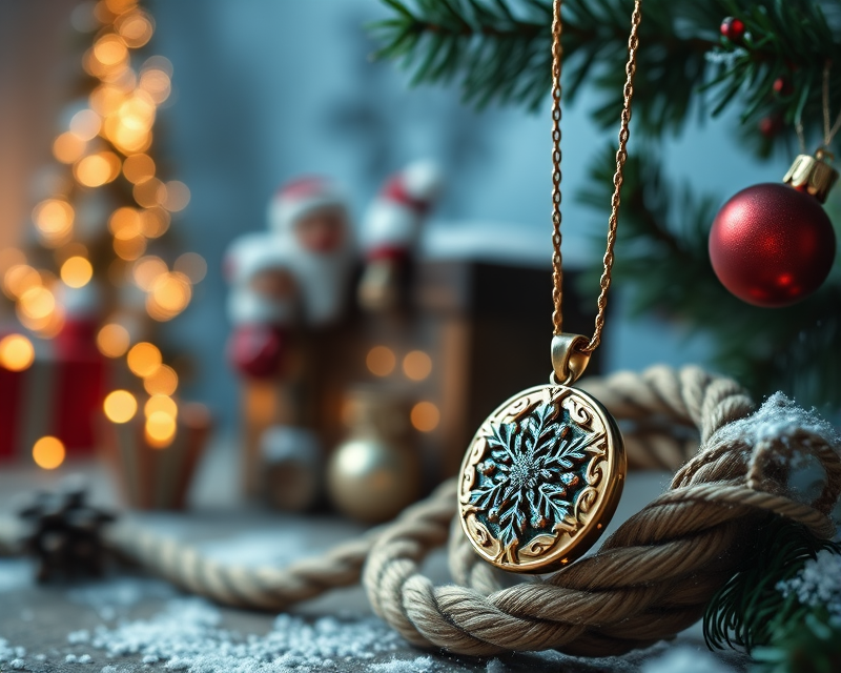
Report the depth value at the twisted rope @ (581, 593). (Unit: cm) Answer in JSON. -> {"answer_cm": 26.3}
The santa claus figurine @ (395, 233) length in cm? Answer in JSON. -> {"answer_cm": 5.6}
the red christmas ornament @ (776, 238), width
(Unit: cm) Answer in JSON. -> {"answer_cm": 3.5}
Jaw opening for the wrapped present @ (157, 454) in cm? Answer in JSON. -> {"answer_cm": 4.2}
